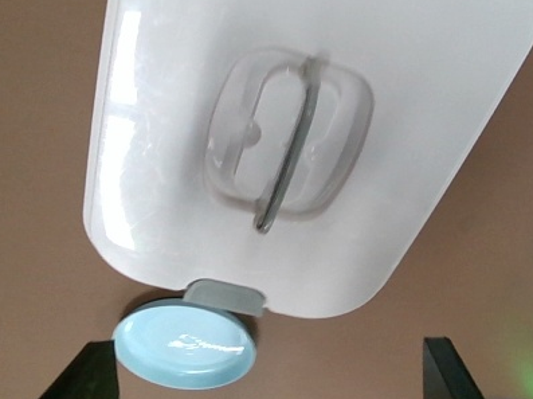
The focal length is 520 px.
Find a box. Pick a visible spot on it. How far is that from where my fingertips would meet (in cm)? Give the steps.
Where the fingertips would meet: pixel (269, 348), depth ~ 16.4 cm
Box: pixel (408, 36), depth ~ 29.8 cm
Ahead = object depth - fingertip depth = 29.8 - 16.4 = 13.4 cm
Right of the fingertips ~ 7.1 cm
Down from the fingertips ~ -13.0 cm
Total distance = sqrt(ahead**2 + right**2 + down**2) = sqrt(13.4**2 + 7.1**2 + (-13.0)**2) = 20.0 cm
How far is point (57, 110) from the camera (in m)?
0.50
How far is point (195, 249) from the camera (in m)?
0.40
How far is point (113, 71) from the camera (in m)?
0.31
